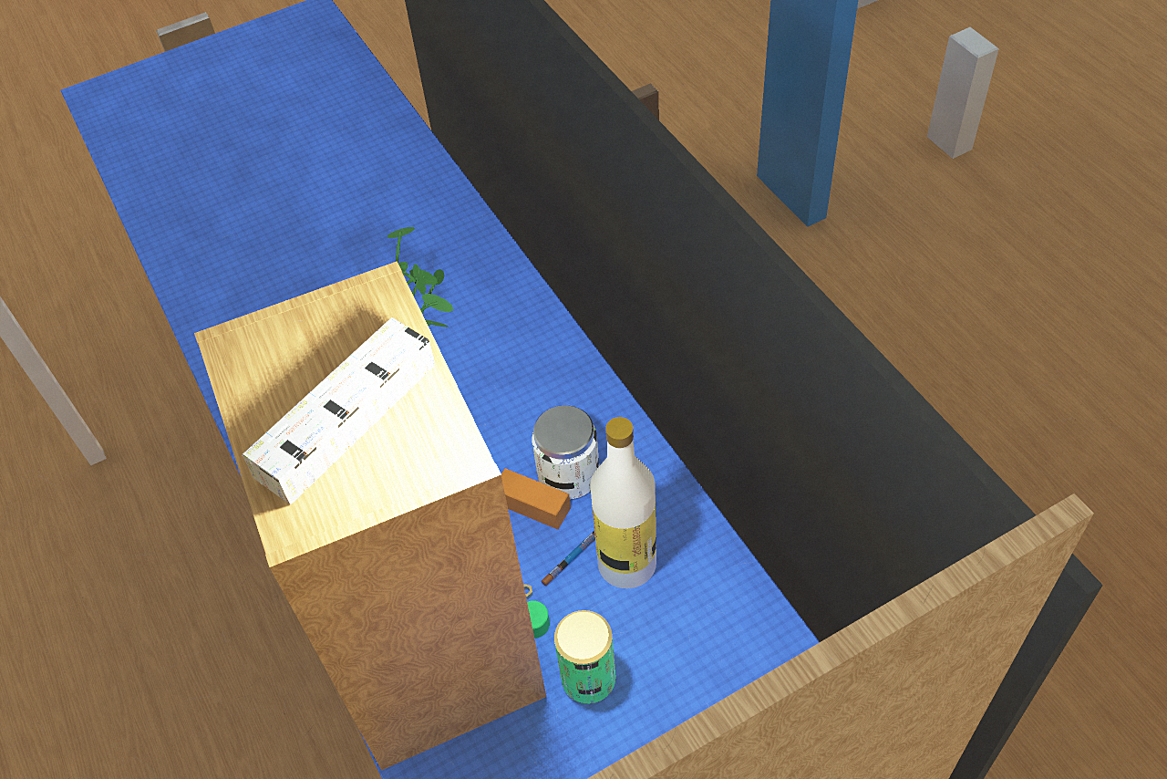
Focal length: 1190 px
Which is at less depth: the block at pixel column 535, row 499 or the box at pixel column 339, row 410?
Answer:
box
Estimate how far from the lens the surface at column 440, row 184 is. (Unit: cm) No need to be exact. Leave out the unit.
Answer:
199
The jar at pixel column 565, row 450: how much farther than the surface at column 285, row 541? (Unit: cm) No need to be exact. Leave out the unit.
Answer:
50
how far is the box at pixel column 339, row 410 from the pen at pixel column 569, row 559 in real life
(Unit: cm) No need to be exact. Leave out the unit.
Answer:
56
